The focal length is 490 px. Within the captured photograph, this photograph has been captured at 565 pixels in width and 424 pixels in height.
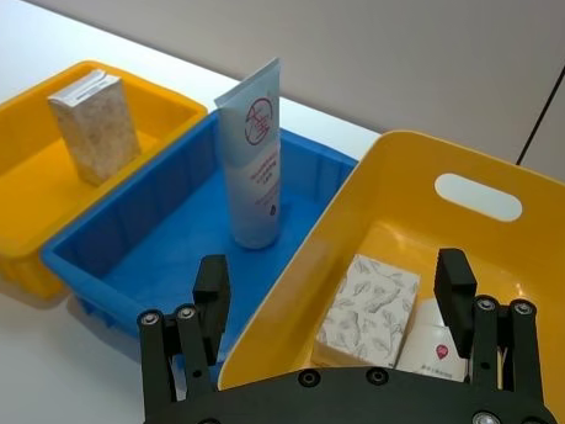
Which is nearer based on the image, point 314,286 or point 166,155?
point 314,286

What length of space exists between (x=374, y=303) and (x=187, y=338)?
27.5 centimetres

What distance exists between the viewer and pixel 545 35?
1.419ft

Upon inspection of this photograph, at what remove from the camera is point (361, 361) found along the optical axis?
0.365m

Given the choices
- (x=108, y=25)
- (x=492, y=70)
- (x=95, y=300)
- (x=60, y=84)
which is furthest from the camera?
(x=108, y=25)

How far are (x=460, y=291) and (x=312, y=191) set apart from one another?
1.159 ft

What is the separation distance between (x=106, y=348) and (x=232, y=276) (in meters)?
0.119

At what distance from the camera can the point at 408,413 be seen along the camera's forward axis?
10.5cm

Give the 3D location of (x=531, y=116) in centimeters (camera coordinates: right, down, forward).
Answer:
(26.2, -10.1, 49.1)

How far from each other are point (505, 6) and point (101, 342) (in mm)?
464

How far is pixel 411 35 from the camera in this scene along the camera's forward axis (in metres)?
0.504

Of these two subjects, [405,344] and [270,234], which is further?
[270,234]

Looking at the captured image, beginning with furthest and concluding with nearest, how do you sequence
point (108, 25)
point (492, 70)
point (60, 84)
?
point (108, 25)
point (60, 84)
point (492, 70)

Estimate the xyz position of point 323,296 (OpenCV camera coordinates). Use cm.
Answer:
(3.5, 7.1, 40.9)

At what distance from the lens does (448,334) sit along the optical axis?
363mm

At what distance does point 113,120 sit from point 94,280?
0.189 m

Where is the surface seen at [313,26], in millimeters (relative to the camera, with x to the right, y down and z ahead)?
(36, -216, 561)

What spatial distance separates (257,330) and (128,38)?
59.7 centimetres

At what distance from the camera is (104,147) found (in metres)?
0.489

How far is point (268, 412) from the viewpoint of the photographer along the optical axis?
10.9 cm

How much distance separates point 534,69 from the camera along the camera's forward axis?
18.04 inches

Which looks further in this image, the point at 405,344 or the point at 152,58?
the point at 152,58

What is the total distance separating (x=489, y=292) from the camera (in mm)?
440
